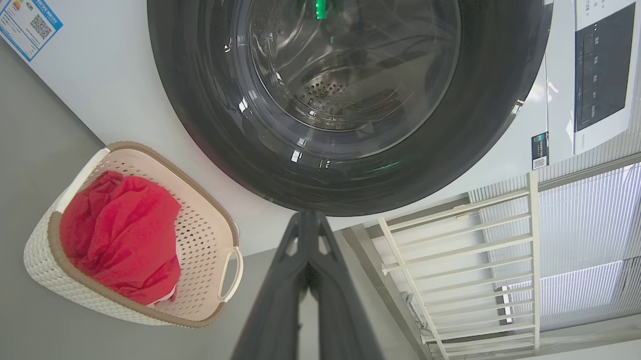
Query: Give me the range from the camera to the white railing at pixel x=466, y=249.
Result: 169.4 centimetres.
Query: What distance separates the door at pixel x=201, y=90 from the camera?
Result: 37.2 centimetres.
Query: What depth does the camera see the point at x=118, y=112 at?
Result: 43.5 centimetres.
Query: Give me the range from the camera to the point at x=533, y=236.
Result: 160.1 centimetres.
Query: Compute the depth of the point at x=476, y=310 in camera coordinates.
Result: 193.1 centimetres.
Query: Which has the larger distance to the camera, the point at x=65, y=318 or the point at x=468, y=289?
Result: The point at x=468, y=289.
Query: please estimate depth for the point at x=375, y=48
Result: 38.2 centimetres.
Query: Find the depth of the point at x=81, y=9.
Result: 34.4 centimetres.
